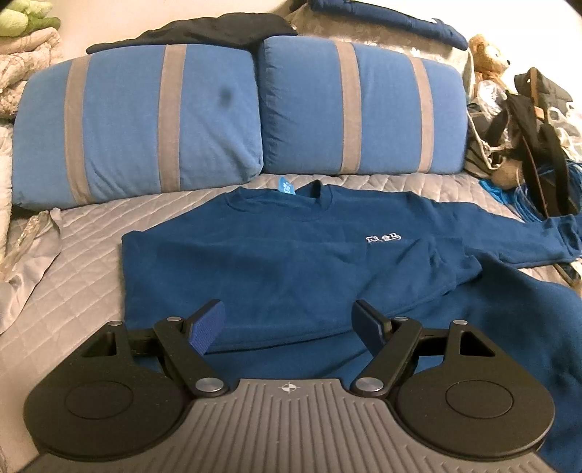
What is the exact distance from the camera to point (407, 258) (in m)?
0.34

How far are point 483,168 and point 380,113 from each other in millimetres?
374

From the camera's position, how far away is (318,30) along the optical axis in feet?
1.74

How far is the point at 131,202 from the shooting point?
47.4cm

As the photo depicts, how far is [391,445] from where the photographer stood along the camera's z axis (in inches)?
1.54

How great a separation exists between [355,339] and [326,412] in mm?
205

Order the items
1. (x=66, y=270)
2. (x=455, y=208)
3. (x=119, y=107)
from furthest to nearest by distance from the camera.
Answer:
(x=455, y=208), (x=119, y=107), (x=66, y=270)

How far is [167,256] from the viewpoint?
0.32 meters

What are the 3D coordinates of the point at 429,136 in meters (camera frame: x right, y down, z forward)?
(0.354, -0.268, 0.575)

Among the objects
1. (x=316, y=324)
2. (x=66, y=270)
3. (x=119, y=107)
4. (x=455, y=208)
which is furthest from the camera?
(x=455, y=208)

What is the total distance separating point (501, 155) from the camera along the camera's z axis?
0.57m

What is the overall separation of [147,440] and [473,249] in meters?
0.45

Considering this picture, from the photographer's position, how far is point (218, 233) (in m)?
0.37

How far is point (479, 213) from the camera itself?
0.44 metres

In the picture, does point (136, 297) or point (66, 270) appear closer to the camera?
point (136, 297)

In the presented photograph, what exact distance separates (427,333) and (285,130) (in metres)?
0.51

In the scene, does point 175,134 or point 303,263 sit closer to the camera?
point 303,263

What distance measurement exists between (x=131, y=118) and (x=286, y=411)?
53.1 centimetres

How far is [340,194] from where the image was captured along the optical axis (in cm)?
48.2

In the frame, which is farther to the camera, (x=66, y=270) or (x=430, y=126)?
(x=430, y=126)

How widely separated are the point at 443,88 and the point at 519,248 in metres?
0.46

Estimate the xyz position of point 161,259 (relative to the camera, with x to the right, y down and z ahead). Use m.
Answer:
(-0.161, 0.021, 0.318)

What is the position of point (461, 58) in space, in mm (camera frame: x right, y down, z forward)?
(587, -628, 608)
